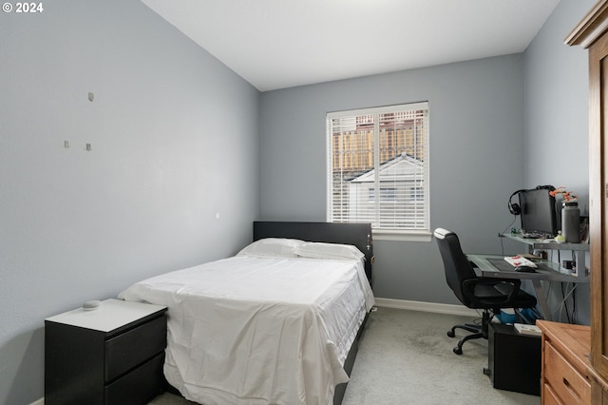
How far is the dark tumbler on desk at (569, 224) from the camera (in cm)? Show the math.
Edge pixels: (570, 201), (571, 243)
Physical span ≈ 27.5 cm
Span in pixels = √((571 - 570)² + (243 - 201)²) = 42 px
Focal length ≈ 290 px
Depth = focal length × physical span / span in pixels = 290 × 27.5 / 42 = 189.9 cm
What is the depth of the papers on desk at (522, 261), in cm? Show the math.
Edge pixels: (503, 258), (537, 266)
Physical span ≈ 26.4 cm
Span in pixels = √((537 - 503)² + (266 - 258)²) = 35 px
Depth = focal length × physical span / span in pixels = 290 × 26.4 / 35 = 218.7 cm
